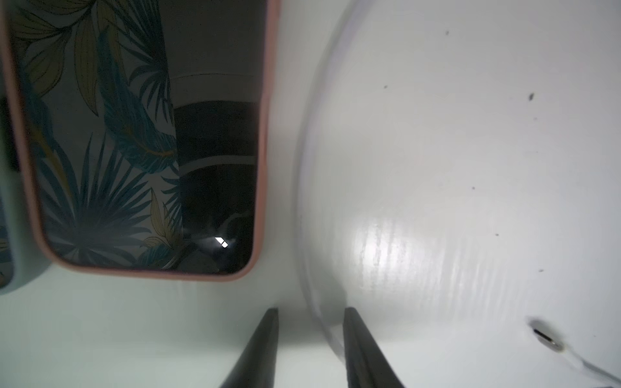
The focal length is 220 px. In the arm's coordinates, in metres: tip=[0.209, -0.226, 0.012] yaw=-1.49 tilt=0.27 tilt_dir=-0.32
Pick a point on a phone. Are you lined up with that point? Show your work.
Phone: pixel (139, 82)
Spot straight below the gripper: (309, 314)
Offset right in the picture ~ -0.057 m
Offset up in the picture ~ 0.088 m
Picture right, in the arm's axes = (cos(yaw), sin(yaw)) = (cos(-1.49), sin(-1.49)) = (0.081, -0.997)
Picture up, in the arm's axes = (-sin(yaw), cos(yaw)) = (0.997, 0.081)
Move = offset right * picture right + offset up * picture up = -0.057 * (0.081, -0.997) + 0.088 * (0.997, 0.081) = (0.083, 0.064) m
New position = tip + move = (0.209, -0.226) + (0.083, 0.064) = (0.292, -0.162) m
Distance to move = sqrt(0.083**2 + 0.064**2) = 0.105 m
Lined up (within 0.02 m)? 0.105 >= 0.02, so no
